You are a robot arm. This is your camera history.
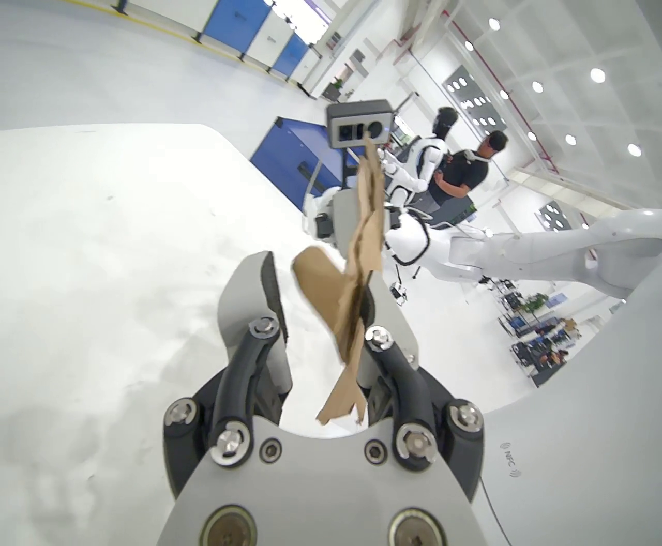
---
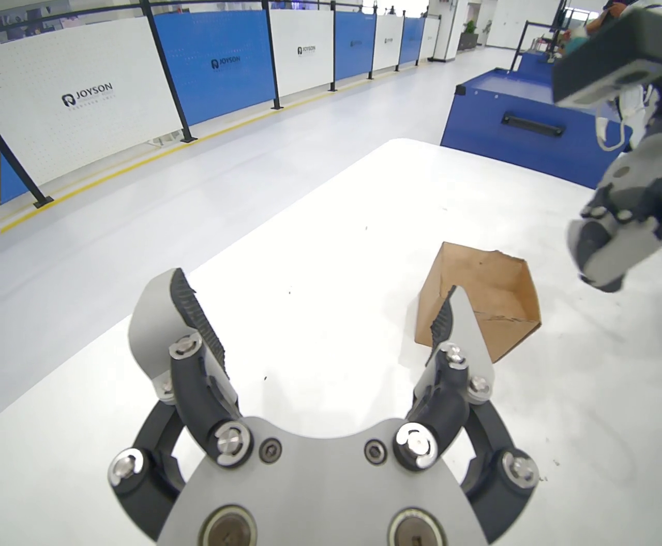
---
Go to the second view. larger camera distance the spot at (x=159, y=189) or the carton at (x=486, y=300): The spot at (x=159, y=189).
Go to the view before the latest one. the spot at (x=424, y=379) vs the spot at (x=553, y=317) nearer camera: The spot at (x=424, y=379).
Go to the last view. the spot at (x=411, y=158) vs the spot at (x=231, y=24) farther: The spot at (x=231, y=24).
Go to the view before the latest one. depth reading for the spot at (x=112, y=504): 17.5 cm.
